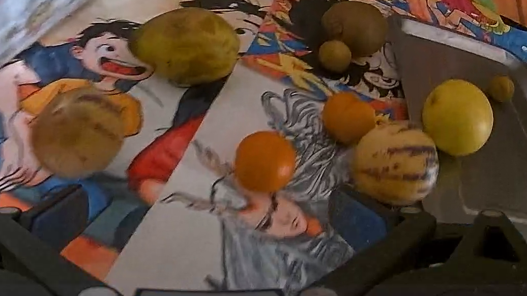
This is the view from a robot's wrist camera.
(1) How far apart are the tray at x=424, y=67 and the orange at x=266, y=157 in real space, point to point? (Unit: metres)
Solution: Looks like 0.241 m.
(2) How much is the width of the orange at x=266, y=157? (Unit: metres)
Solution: Best guess: 0.033 m.
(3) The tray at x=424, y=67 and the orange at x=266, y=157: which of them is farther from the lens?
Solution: The tray.
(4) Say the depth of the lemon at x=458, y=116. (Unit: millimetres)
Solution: 222 mm.
